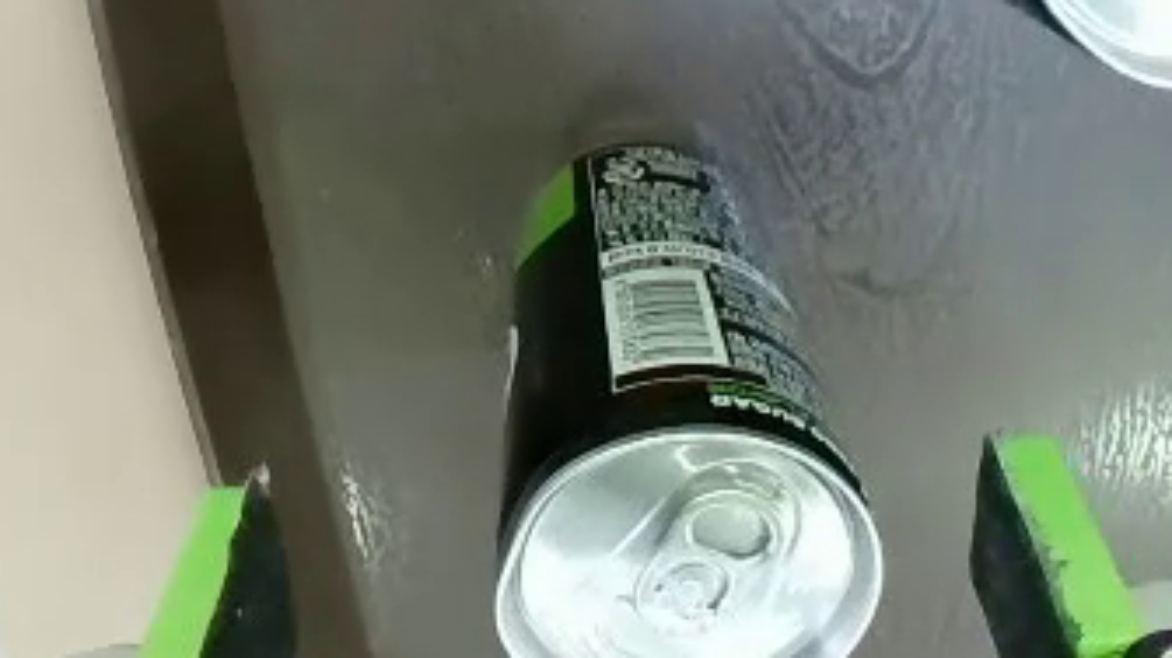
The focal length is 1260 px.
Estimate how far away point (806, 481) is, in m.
0.159
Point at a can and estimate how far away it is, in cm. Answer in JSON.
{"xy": [690, 547], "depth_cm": 16.1}
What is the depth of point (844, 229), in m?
0.273
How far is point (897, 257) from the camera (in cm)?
27.7
